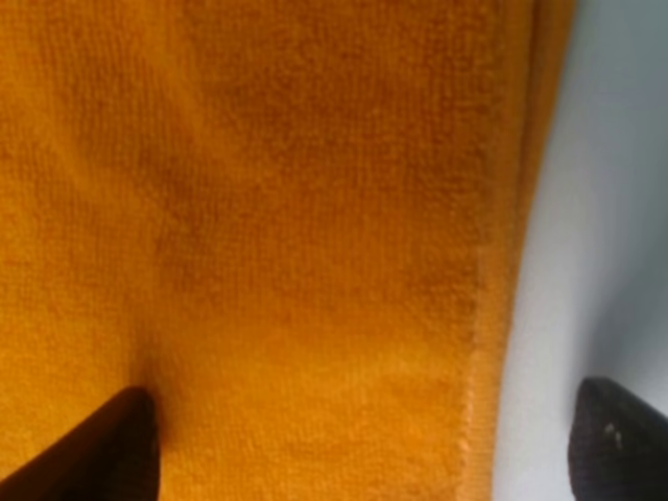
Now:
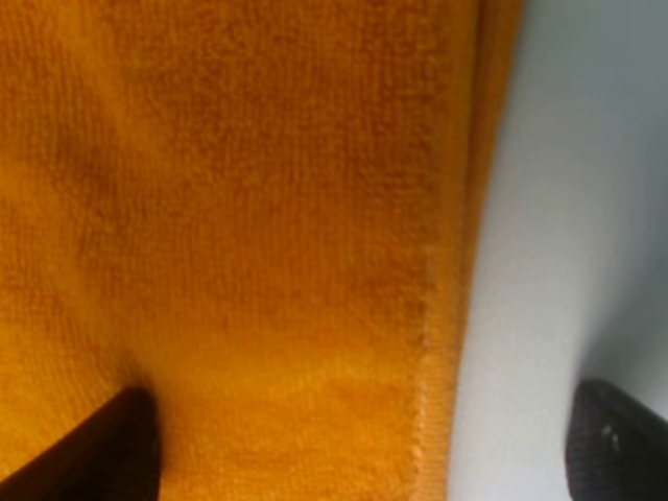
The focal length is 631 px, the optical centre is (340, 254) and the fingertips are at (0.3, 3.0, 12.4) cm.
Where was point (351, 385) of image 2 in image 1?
[402, 380]
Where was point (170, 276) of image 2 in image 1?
[238, 273]
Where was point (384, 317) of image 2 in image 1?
[437, 314]
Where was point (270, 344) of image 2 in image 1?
[330, 339]
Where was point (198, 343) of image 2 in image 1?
[262, 337]
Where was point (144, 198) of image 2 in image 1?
[217, 201]
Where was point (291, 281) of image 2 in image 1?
[352, 279]
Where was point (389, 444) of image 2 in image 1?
[437, 437]
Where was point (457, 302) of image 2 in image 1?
[506, 301]
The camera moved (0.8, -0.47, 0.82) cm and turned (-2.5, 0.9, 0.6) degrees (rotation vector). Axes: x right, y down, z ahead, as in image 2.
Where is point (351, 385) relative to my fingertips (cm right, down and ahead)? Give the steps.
In image 1: (402, 380)
Lens distortion: small
Without the rotation = (402, 380) rotated by (2.5, -0.9, -0.6) degrees = (393, 351)
Disparity in x = 393 - 351 = 42 px
Pixels from centre = 393 - 340 = 53 px
Depth = (focal length · move right - pixels from centre · move ahead) / disparity = (631 · 0.8 - 53 · 0.82) / 42 = (504.8 - 43.46) / 42 = 461.34 / 42 = 11.0 cm
Right of the camera = (x - centre x) · depth / focal length = (351 - 340) · 11.0 / 631 = 0.2 cm
Down from the camera = (y - centre y) · depth / focal length = (385 - 254) · 11.0 / 631 = 2.3 cm
Offset = (right, down, depth) - fingertips = (0.2, 2.3, 11.0) - (0.3, 3.0, 12.4) = (-0.1, -0.7, -1.4) cm
Is that point where the fingertips would close? maybe
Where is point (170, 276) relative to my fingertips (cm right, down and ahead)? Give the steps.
In image 1: (238, 273)
Lens distortion: small
Without the rotation = (238, 273) rotated by (2.5, -0.9, -0.6) degrees = (228, 247)
Disparity in x = 228 - 170 = 58 px
Pixels from centre = 228 - 340 = -112 px
Depth = (focal length · move right - pixels from centre · move ahead) / disparity = (631 · 0.8 - (-112) · 0.82) / 58 = (504.8 - (-91.84)) / 58 = 596.64 / 58 = 10.3 cm
Right of the camera = (x - centre x) · depth / focal length = (170 - 340) · 10.3 / 631 = -2.8 cm
Down from the camera = (y - centre y) · depth / focal length = (276 - 254) · 10.3 / 631 = 0.4 cm
Offset = (right, down, depth) - fingertips = (-2.8, 0.4, 10.3) - (0.3, 3.0, 12.4) = (-3.1, -2.6, -2.1) cm
Is that point where the fingertips would close? no
